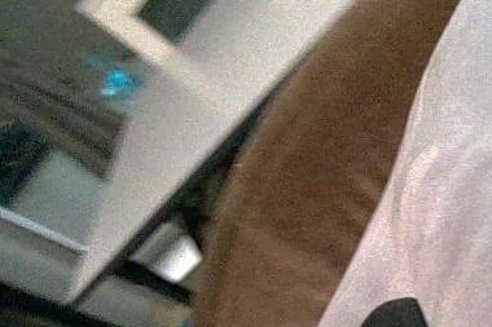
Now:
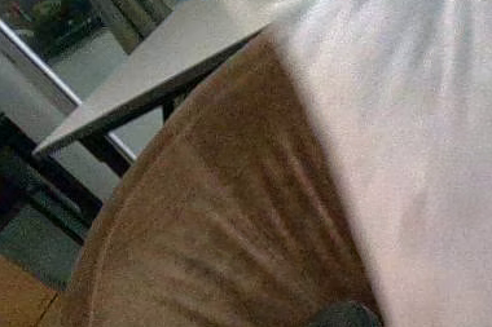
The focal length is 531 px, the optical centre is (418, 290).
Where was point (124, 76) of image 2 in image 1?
[126, 188]
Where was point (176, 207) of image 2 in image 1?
[277, 302]
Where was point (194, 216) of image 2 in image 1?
[300, 304]
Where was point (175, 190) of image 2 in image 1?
[268, 284]
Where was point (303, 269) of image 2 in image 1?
hidden
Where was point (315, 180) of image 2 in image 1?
hidden
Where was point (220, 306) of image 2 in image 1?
out of view
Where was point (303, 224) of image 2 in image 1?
hidden
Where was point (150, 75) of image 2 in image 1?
[163, 175]
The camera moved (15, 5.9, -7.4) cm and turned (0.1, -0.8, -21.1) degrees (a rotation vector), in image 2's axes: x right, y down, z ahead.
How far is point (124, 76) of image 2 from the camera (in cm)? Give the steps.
Match in image 1: (126, 188)
Lens distortion: small
Corrected for the turn = (126, 188) rotated by (-0.1, 0.8, 21.1) degrees = (191, 93)
Parallax in x = 191 - 124 = 67 px
Pixels from centre = 191 - 418 = -227 px
Depth = (focal length × move right - pixels from centre × move ahead) / parallax = (531 × 15 - (-227) × (-7.4)) / 67 = (7965 - 1679.8) / 67 = 6285.2 / 67 = 93.8 cm
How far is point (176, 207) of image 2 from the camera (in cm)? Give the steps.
Match in image 1: (277, 302)
Lens distortion: small
Corrected for the turn = (277, 302) rotated by (-0.1, 0.8, 21.1) degrees = (290, 253)
Parallax in x = 290 - 176 = 114 px
Pixels from centre = 290 - 418 = -128 px
Depth = (focal length × move right - pixels from centre × move ahead) / parallax = (531 × 15 - (-128) × (-7.4)) / 114 = (7965 - 947.2) / 114 = 7017.8 / 114 = 61.6 cm
